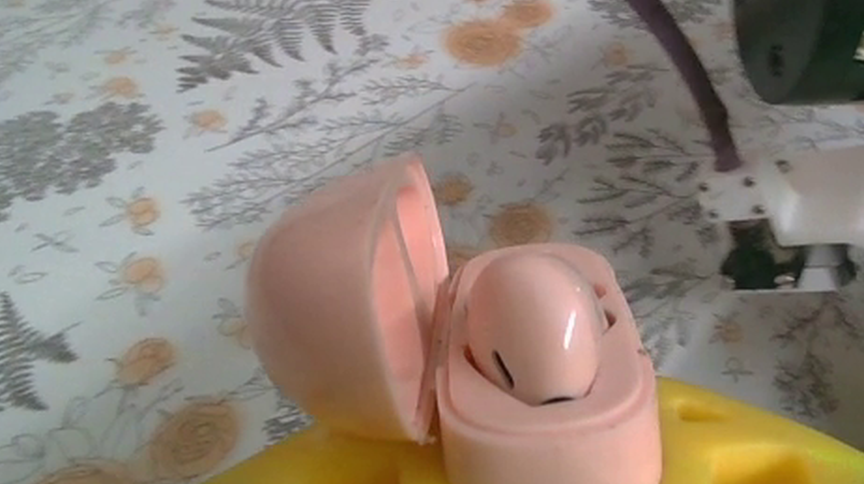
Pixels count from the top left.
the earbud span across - 0.012 meters
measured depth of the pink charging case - 0.058 meters
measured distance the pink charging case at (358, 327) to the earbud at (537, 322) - 0.015 meters
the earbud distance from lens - 0.063 meters
